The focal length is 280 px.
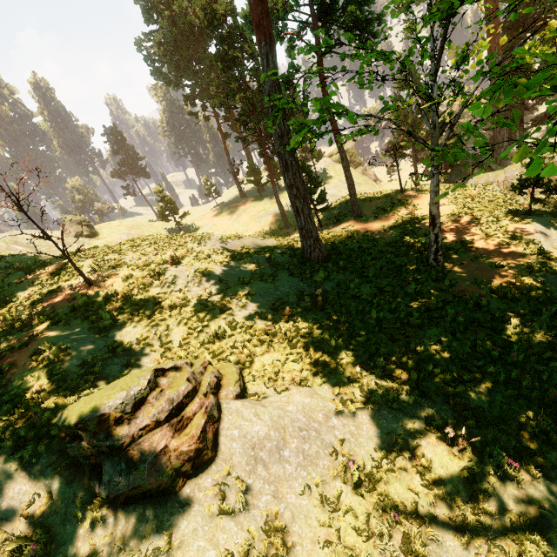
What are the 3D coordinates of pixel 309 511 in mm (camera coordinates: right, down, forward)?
(609, 4588, 5488)

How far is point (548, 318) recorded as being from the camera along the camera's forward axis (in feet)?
29.1

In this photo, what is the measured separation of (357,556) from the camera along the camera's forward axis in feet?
16.2

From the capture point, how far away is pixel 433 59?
344 inches

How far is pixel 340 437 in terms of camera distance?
6418mm

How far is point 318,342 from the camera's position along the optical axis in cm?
885

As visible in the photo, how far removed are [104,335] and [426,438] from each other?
32.2 feet

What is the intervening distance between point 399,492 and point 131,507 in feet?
17.2

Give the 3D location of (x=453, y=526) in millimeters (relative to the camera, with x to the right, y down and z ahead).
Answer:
(3429, 4858, 5445)

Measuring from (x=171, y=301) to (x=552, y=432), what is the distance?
445 inches

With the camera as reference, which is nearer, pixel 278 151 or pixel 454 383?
pixel 454 383

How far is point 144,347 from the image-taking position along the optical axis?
9188 mm

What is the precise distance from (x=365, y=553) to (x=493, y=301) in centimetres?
899

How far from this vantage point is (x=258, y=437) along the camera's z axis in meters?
6.07

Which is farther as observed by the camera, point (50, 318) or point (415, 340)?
point (50, 318)

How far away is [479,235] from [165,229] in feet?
156

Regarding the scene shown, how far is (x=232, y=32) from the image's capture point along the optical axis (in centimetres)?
2634

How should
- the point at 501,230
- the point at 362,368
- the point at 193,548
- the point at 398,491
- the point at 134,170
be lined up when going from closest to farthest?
the point at 193,548, the point at 398,491, the point at 362,368, the point at 501,230, the point at 134,170

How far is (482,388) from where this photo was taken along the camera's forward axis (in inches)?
284

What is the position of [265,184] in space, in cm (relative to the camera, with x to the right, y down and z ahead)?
(-229, -1604, 4731)

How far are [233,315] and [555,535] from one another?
9.16m

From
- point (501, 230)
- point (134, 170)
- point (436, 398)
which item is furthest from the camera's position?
point (134, 170)

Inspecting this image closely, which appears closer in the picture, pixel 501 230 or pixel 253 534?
pixel 253 534
